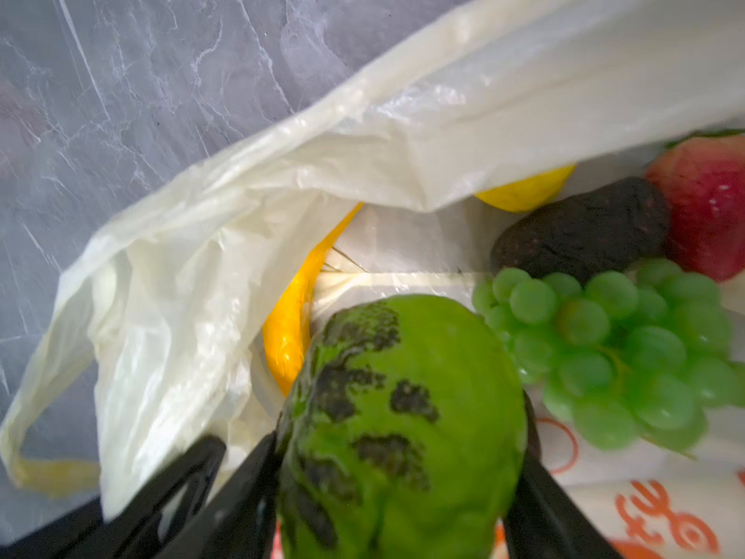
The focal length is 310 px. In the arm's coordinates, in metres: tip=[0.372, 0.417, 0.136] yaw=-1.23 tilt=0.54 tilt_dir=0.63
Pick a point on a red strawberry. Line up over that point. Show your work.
Red strawberry: pixel (717, 177)
Where the gripper would land: (410, 363)
Error right in the image ≈ 0.144 m
Error up in the image ≈ 0.094 m
Image right, in the arm's axes = (cos(yaw), sin(yaw)) = (cos(-1.23), sin(-1.23)) = (0.334, -0.942)
Image up, in the arm's axes = (-sin(yaw), cos(yaw)) = (0.942, 0.334)
Move = error right · image right + error up · image up = 0.144 · (0.334, -0.942) + 0.094 · (0.942, 0.334) = (0.137, -0.104) m
Target = tip + move = (0.372, 0.417) + (0.137, -0.104) = (0.509, 0.313) m
Distance to move = √(0.137² + (-0.104)²) = 0.172 m
Already lined up (within 0.02 m)? 0.172 ≥ 0.02, so no
